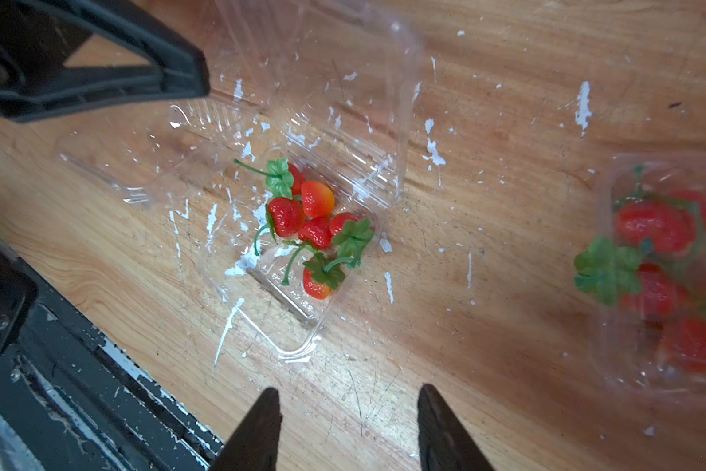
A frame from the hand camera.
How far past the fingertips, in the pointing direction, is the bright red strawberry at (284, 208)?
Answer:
Approximately 0.126 m
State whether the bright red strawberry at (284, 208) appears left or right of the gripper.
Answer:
Left
